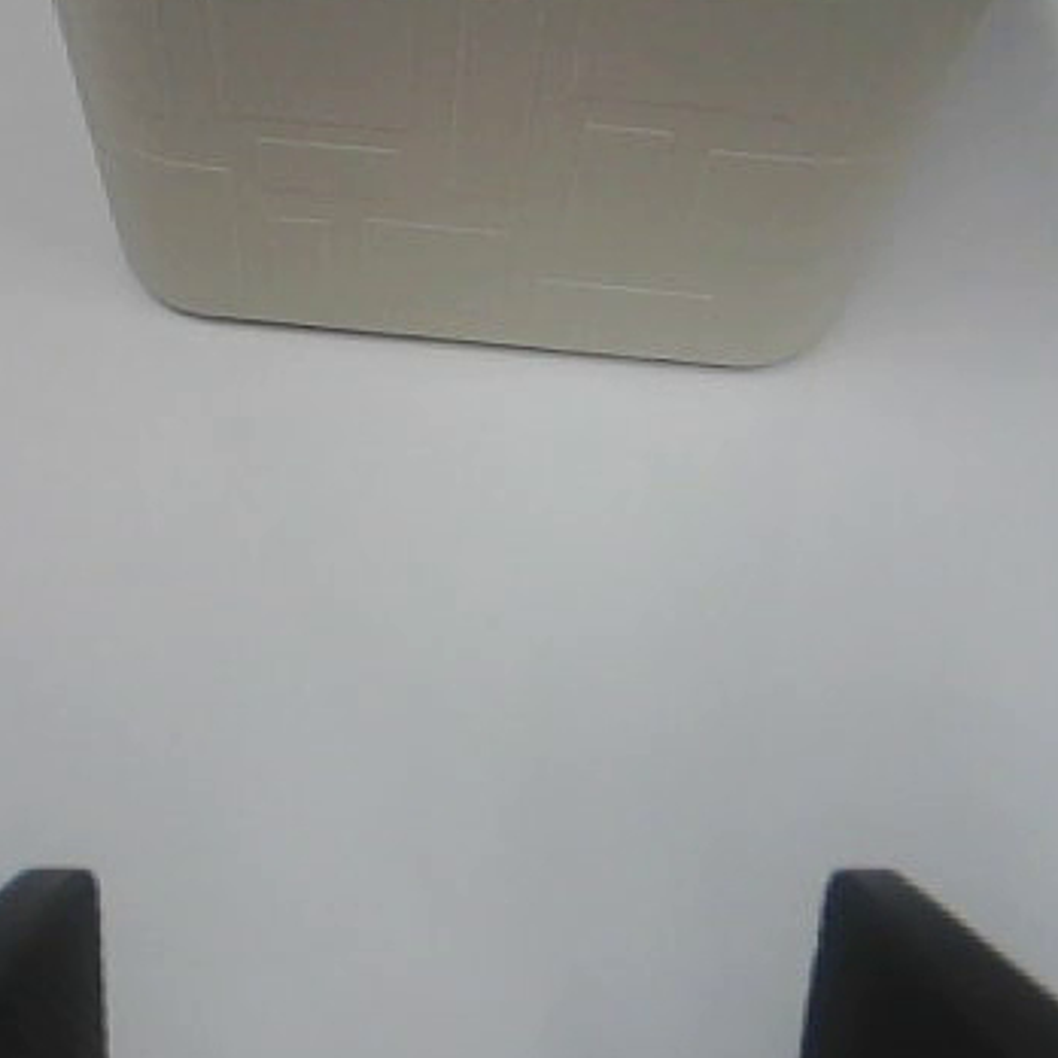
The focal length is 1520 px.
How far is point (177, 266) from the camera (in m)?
0.438
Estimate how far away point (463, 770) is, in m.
0.386
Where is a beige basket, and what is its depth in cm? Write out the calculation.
Position in the image: (533, 126)
Edges: (92, 135), (907, 135)
Size in pixels = 907 - 92 = 815 px
Physical size: about 20.3 cm
Depth = focal length * physical size / size in pixels = 1520 * 20.3 / 815 = 37.9 cm
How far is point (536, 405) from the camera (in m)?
0.452
